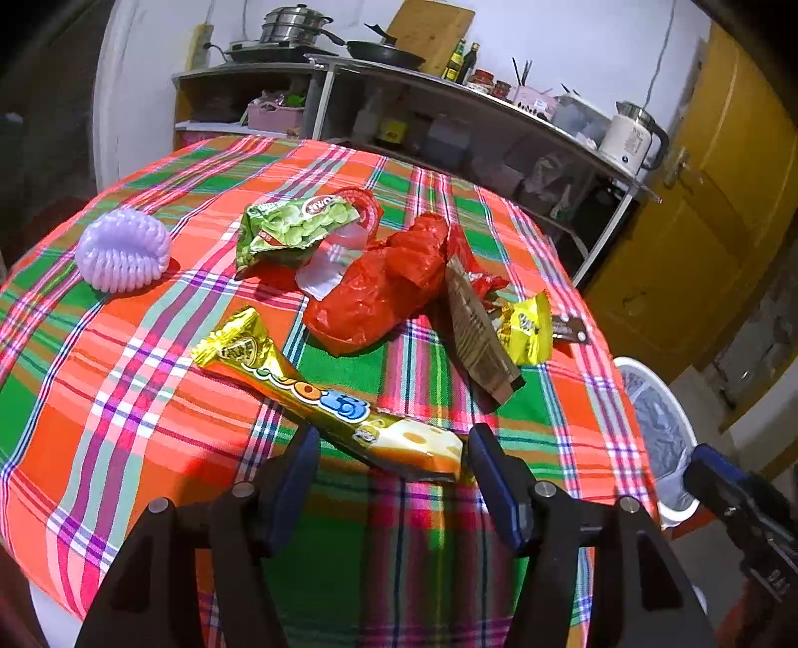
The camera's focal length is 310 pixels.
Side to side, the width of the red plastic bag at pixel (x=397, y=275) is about 4.2 cm.
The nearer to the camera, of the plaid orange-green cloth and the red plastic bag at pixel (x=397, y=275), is the plaid orange-green cloth.
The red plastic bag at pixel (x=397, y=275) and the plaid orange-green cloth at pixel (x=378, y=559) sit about 12.4 cm from each other.
